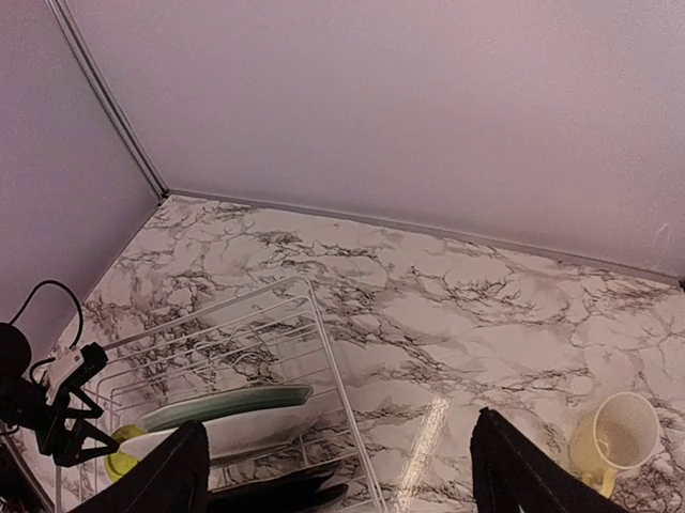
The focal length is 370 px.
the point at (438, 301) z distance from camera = 514 mm
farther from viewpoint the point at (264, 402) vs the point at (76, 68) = the point at (76, 68)
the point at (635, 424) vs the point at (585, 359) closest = the point at (635, 424)
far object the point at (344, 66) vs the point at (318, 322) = the point at (318, 322)
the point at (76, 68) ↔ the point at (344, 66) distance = 636 mm
